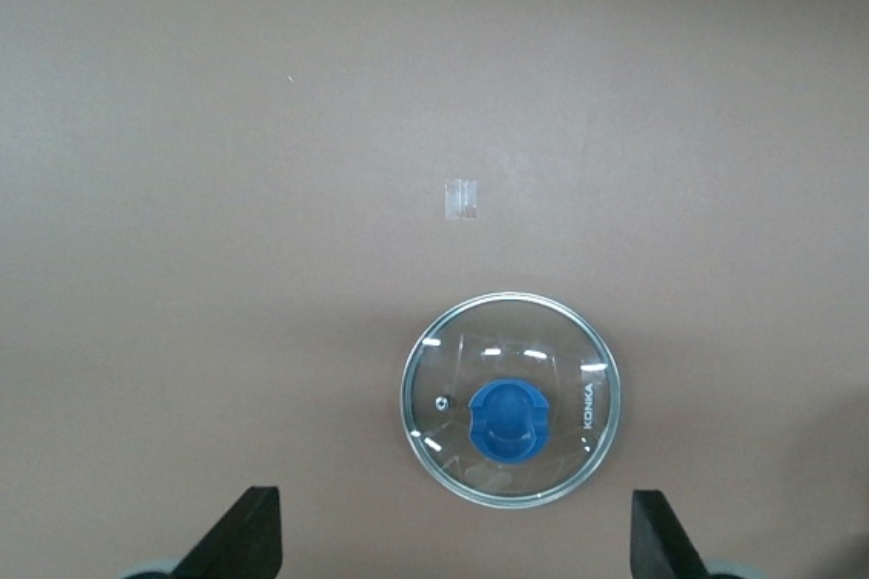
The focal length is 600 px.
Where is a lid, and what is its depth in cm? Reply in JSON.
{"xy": [508, 421], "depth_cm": 42.7}
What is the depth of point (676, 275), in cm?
46.1
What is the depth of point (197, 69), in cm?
45.8
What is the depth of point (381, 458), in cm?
47.7
